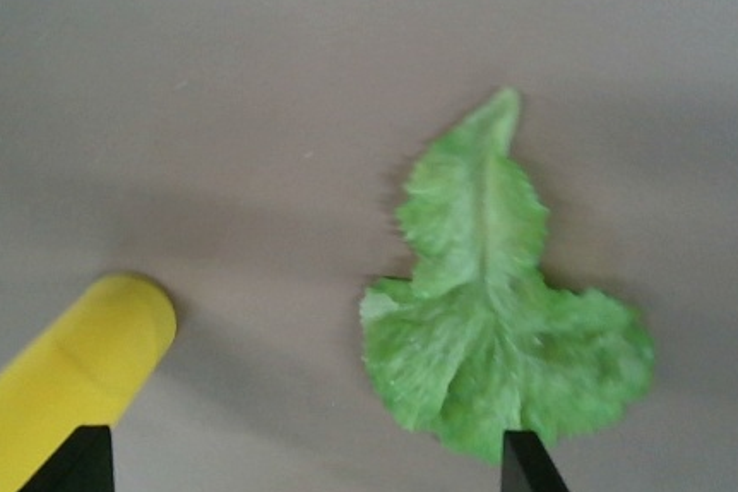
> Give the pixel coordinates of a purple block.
Not in frame.
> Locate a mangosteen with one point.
Not in the image.
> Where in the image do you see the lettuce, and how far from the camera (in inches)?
column 499, row 304, 10.8 inches
